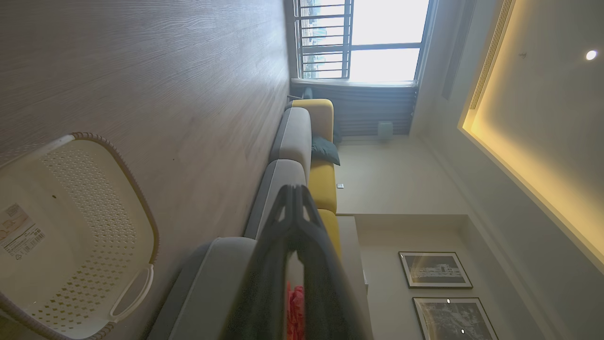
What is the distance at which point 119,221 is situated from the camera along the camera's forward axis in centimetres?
46.2

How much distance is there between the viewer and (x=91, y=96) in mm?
493

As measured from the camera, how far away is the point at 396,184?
309.5 centimetres

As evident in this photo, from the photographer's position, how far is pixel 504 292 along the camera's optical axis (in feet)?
6.928

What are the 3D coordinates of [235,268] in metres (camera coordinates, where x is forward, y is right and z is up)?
(0.704, -0.195, -0.327)

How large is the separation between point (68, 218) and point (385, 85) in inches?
162.23

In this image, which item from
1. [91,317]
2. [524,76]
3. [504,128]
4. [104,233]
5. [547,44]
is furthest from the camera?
[504,128]

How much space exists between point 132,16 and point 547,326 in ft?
10.557

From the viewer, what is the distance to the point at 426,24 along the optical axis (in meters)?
3.560

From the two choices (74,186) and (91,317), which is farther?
(74,186)

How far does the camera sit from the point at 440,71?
3688mm

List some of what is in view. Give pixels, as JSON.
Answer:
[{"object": "barred window", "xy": [358, 43]}]

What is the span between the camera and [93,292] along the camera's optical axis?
0.404 metres

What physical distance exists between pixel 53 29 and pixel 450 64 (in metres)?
4.389

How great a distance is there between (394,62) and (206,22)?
3.791 meters

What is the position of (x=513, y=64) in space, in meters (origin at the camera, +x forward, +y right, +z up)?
(2.606, 2.540, 1.160)

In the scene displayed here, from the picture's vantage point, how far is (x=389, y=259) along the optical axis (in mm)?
2574

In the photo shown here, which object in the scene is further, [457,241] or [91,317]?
[457,241]
